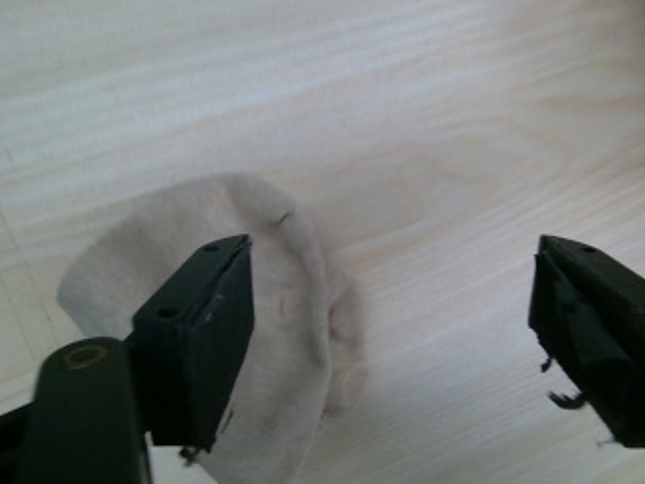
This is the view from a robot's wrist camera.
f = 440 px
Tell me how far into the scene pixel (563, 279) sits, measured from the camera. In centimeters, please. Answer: 8.5
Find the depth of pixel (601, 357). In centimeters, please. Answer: 6.9
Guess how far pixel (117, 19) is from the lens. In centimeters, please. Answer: 16.1
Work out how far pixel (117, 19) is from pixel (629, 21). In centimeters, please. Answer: 20.6
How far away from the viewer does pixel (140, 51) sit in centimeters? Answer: 16.2
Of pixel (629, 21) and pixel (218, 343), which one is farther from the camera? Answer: pixel (629, 21)
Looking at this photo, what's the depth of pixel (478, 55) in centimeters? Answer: 17.1
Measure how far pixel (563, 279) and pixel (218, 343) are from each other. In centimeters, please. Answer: 6.9
